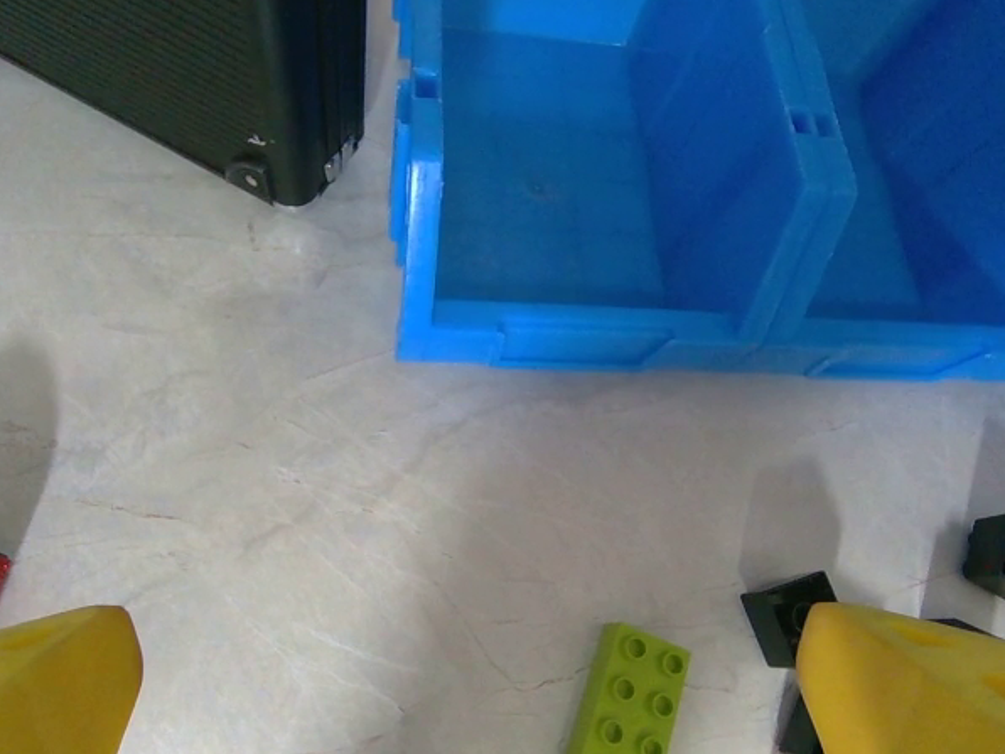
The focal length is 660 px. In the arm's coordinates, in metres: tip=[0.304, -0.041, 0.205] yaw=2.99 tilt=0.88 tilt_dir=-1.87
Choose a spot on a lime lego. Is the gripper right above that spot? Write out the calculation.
Lime lego: at (624, 709)
Spot straight below the gripper: (387, 668)
Offset right in the picture ≈ 0.089 m
Offset up in the picture ≈ -0.016 m
Picture right, in the arm's axes = (cos(yaw), sin(yaw)) = (cos(2.99), sin(2.99)) = (-0.989, 0.151)
Picture up, in the arm's axes = (-sin(yaw), cos(yaw)) = (-0.151, -0.989)
Move = offset right × picture right + offset up × picture up = 0.089 × (-0.989, 0.151) + (-0.016) × (-0.151, -0.989) = (-0.086, 0.029) m
Goal = tip + move = (0.304, -0.041) + (-0.086, 0.029) = (0.218, -0.012) m
Length of the move = √((-0.086)² + 0.029²) = 0.091 m
Lined up (within 0.02 m)? 0.091 ≥ 0.02, so no
